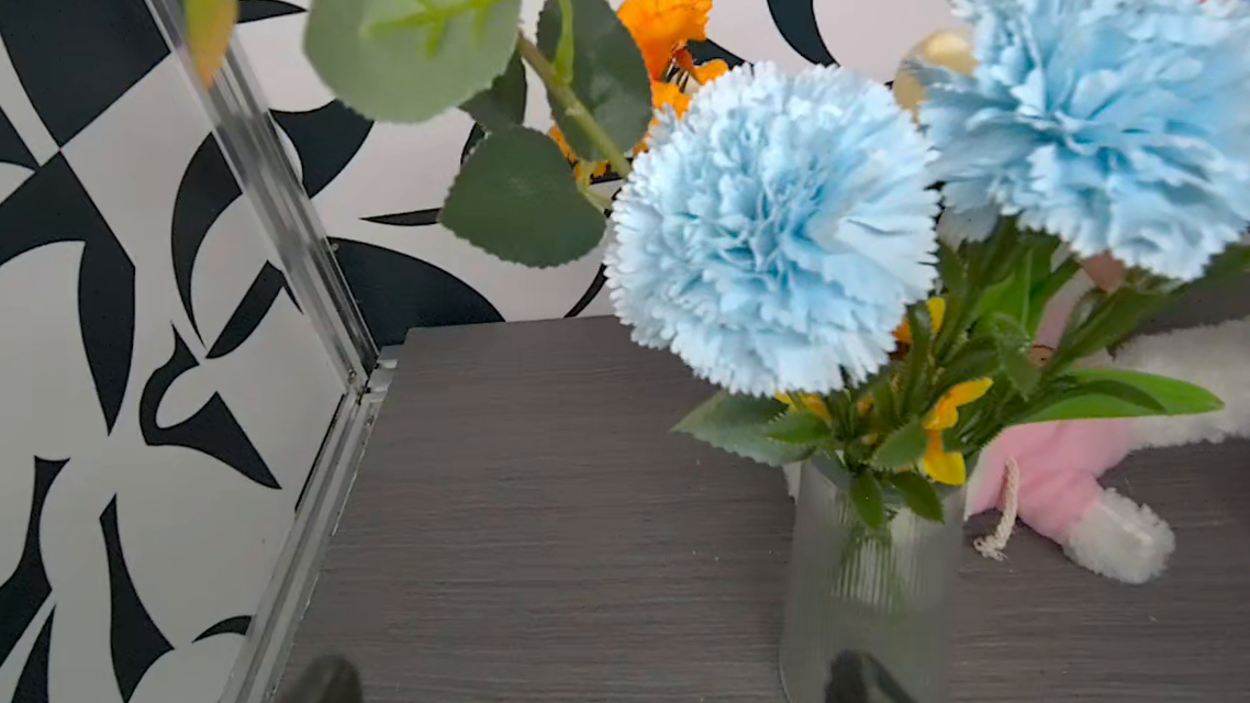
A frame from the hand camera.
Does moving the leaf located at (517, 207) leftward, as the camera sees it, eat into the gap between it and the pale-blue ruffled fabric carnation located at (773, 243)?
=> no
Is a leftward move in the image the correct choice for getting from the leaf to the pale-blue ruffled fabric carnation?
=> no
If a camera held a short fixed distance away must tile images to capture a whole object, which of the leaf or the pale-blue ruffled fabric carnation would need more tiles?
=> the pale-blue ruffled fabric carnation
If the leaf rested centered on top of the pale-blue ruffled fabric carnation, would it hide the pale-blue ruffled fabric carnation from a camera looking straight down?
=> no
